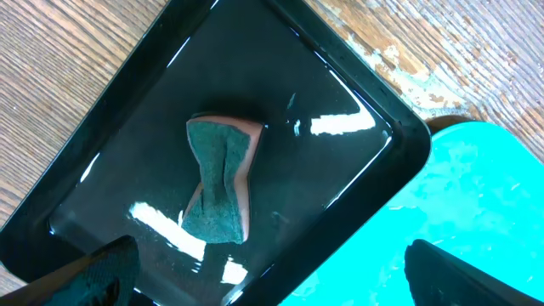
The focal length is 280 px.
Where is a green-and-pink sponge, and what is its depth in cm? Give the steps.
Location: (218, 179)
Endpoints: (219, 242), (225, 116)
Size in pixels = √((225 − 219)² + (242 − 116)²) = 126 px
Physical size ≈ 9.4 cm
Depth = focal length × physical size ÷ size in pixels = 280 × 9.4 ÷ 126 = 20.9 cm
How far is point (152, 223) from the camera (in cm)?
23.3
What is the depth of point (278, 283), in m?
0.23
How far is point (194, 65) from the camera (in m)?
0.20
